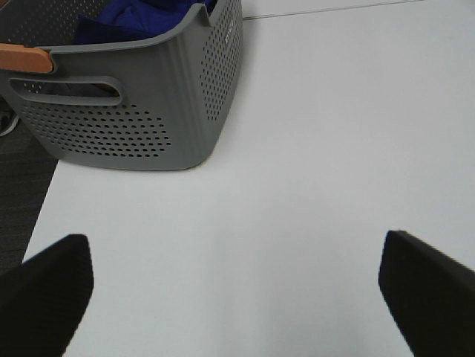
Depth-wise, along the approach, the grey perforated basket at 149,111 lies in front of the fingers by two hundred seventy-six millimetres.
